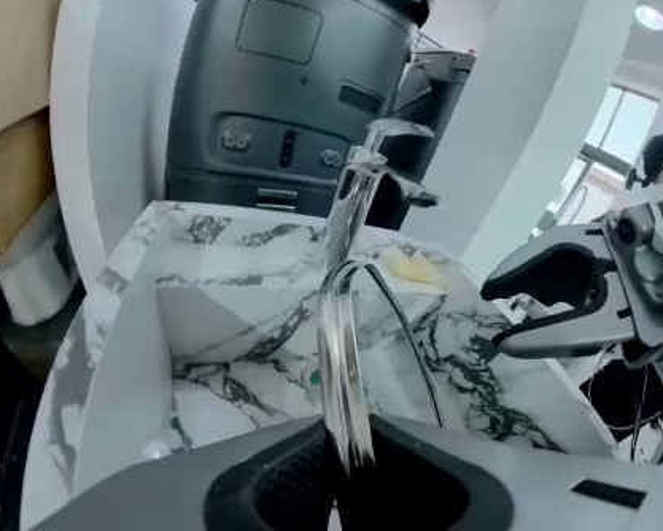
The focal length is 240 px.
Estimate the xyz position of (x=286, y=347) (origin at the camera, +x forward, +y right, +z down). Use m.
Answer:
(0.312, -0.062, 0.111)

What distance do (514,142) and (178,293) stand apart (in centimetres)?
59.5

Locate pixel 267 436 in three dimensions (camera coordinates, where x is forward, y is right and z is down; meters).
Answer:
(0.075, -0.025, 0.063)

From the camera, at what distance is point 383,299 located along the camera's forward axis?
31.3 cm

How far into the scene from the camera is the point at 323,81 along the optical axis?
1.601 ft

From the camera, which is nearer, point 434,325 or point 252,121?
point 434,325

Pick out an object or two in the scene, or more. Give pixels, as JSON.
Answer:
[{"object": "glass pot lid", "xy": [345, 358]}]

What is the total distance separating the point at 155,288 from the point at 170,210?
96 mm

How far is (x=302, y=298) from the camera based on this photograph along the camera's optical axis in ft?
0.885

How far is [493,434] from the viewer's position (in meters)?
0.239

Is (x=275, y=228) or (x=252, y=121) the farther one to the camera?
(x=252, y=121)

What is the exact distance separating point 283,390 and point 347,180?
0.263 m

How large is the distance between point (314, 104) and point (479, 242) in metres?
0.478

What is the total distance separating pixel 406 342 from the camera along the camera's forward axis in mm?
401

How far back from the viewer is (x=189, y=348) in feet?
0.864

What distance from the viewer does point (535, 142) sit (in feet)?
1.159

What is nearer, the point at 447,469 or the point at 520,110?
the point at 447,469

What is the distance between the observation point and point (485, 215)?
0.436 m
